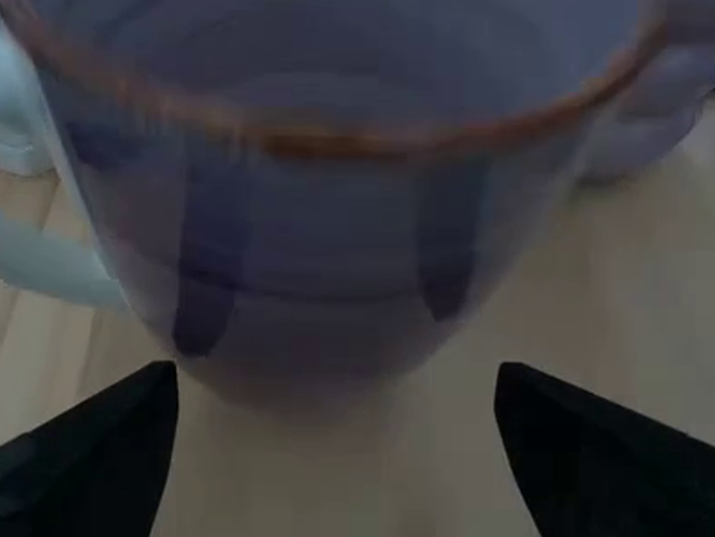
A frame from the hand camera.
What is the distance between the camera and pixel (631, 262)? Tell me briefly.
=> 188 mm, roughly.
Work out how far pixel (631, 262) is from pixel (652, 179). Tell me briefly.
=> About 40 mm apart.
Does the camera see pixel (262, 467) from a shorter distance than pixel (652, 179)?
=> yes
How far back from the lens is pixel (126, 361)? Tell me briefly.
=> I'd estimate 299 mm.
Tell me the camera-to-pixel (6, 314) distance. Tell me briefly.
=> It's 305 mm away.
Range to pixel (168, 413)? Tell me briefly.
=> About 95 mm.
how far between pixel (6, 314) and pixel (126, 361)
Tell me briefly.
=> Estimated: 77 mm.
